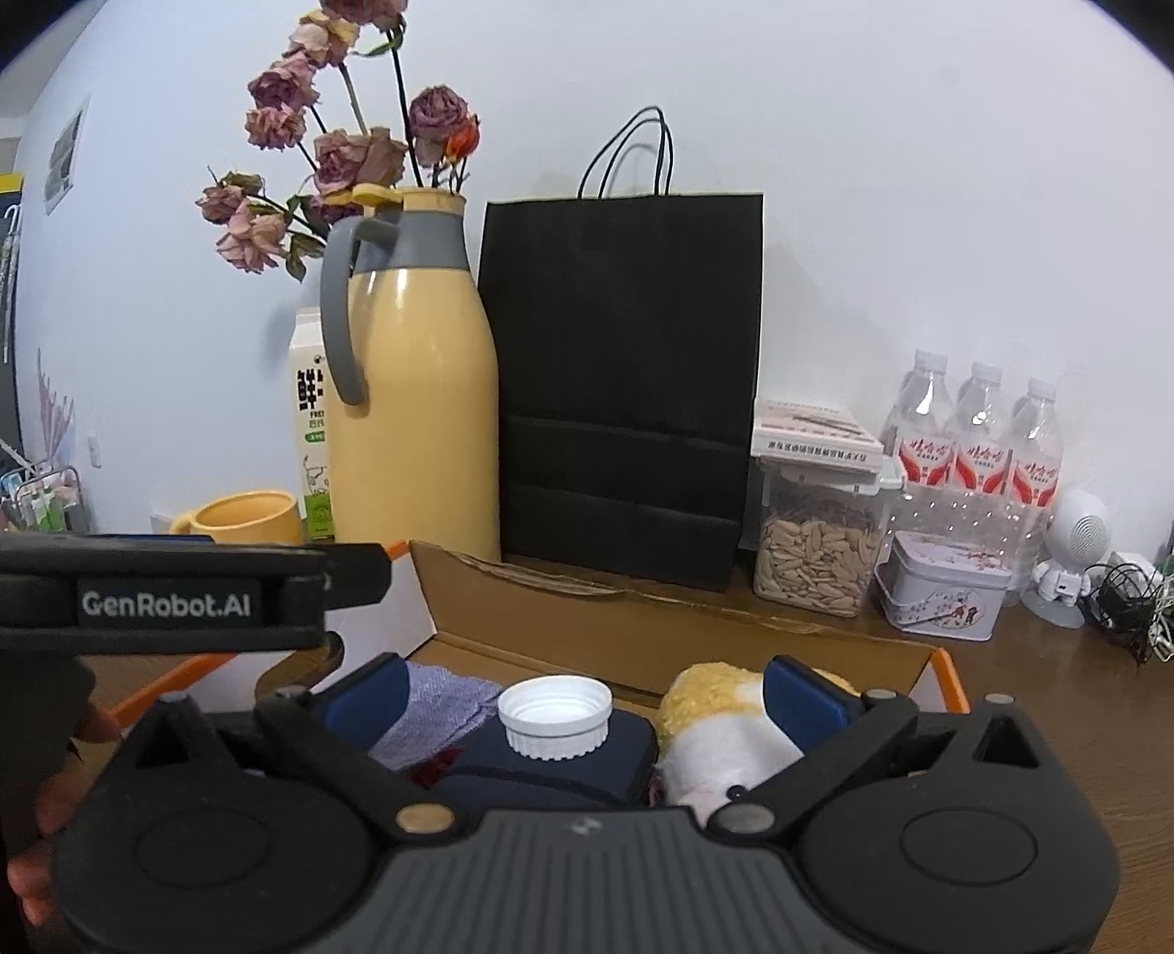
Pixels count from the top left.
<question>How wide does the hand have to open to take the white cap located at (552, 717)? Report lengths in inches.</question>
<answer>Approximately 1.5 in.</answer>
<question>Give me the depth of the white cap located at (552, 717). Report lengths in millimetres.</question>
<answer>About 185 mm from the camera.</answer>
